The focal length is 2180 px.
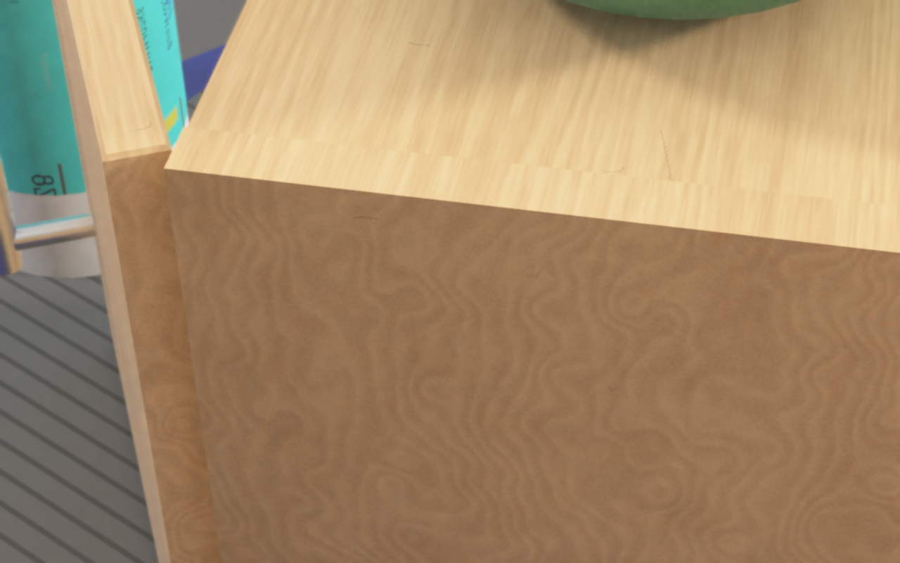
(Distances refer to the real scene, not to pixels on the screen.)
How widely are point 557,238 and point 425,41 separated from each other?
0.063m

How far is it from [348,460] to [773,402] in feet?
0.318

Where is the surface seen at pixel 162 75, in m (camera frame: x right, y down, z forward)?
(-0.103, -0.074, 0.779)

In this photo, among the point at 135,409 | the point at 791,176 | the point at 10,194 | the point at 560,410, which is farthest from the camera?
the point at 10,194

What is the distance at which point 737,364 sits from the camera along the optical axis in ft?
1.429

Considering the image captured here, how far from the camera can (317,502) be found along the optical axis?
491mm

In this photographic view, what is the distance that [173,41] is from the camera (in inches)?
30.89

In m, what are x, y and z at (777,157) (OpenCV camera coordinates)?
(0.065, -0.025, 0.430)

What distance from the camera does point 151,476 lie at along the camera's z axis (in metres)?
0.551

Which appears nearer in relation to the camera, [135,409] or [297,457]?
[297,457]

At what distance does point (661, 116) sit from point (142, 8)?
352 millimetres

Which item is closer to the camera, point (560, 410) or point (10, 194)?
point (560, 410)

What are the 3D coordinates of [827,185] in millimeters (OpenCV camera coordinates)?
(73, -19, 424)

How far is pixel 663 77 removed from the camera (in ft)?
1.479

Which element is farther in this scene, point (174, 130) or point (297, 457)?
point (174, 130)

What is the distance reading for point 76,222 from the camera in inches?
27.69

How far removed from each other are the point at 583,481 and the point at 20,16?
0.340 meters

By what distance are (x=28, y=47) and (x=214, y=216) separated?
0.322 m

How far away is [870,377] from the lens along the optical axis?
0.431 meters

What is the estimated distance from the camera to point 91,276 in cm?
81.0

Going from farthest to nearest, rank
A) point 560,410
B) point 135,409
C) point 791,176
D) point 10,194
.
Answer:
point 10,194 > point 135,409 > point 560,410 > point 791,176

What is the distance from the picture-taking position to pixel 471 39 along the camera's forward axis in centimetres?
46.2
